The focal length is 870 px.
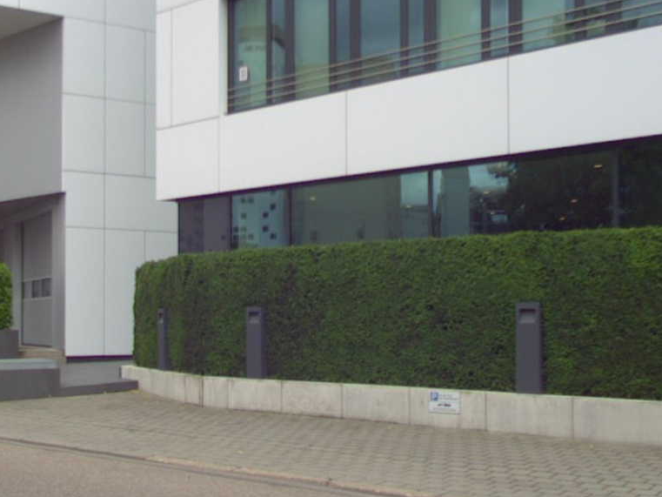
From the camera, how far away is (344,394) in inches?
442

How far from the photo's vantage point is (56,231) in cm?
2126

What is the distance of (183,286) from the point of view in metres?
13.4

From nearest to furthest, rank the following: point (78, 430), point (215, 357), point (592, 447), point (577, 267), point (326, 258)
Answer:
point (592, 447), point (577, 267), point (78, 430), point (326, 258), point (215, 357)

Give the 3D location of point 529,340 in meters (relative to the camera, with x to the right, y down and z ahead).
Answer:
(2.19, 1.01, 9.96)

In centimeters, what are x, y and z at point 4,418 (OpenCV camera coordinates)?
(-459, 232, 1172)

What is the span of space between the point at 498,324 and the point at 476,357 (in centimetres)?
46

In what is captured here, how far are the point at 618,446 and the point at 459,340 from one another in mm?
2181

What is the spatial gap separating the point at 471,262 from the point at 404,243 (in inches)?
38.0

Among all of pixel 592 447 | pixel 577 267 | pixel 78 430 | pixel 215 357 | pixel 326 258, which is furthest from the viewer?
pixel 215 357

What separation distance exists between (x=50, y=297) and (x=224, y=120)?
12808mm

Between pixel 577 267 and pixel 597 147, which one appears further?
pixel 597 147

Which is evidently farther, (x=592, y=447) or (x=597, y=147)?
(x=597, y=147)

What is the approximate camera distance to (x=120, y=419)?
37.4 ft

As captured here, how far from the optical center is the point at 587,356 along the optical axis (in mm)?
9586

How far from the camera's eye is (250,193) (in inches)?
610

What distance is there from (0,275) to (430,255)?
499 inches

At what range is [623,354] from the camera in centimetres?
940

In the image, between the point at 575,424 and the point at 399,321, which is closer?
the point at 575,424

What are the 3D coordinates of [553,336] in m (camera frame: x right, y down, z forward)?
(2.43, 0.95, 9.87)

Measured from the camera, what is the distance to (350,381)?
11.4 meters

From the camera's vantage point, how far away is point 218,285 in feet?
41.6

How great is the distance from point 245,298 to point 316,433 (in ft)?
9.57
